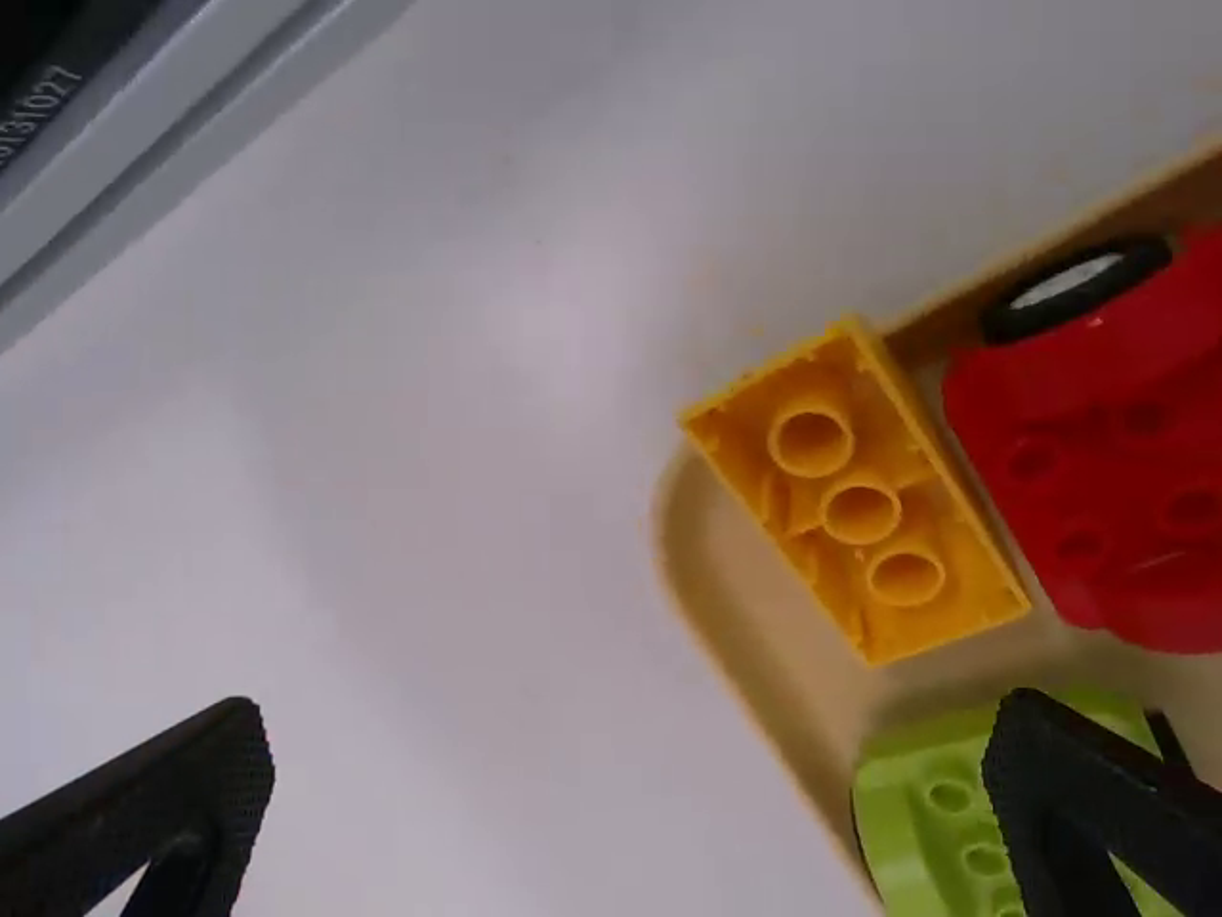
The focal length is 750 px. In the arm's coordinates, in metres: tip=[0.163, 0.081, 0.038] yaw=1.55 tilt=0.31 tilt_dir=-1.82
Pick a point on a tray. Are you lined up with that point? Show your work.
Tray: pixel (720, 570)
Spot straight below the gripper: (727, 509)
Gap right in the image ≈ -0.001 m
Gap up in the image ≈ -0.014 m
Image right, in the arm's axes = (cos(yaw), sin(yaw)) = (cos(1.55), sin(1.55)) = (0.021, 1.000)
Image up, in the arm's axes = (-sin(yaw), cos(yaw)) = (-1.000, 0.021)
Move = gap right · image right + gap up · image up = -0.001 · (0.021, 1.000) + (-0.014) · (-1.000, 0.021) = (0.014, -0.001) m
Goal = tip + move = (0.163, 0.081) + (0.014, -0.001) = (0.177, 0.080) m
Length of the move = √(0.014² + (-0.001)²) = 0.014 m
Lined up (within 0.02 m)? 0.014 < 0.02, so yes
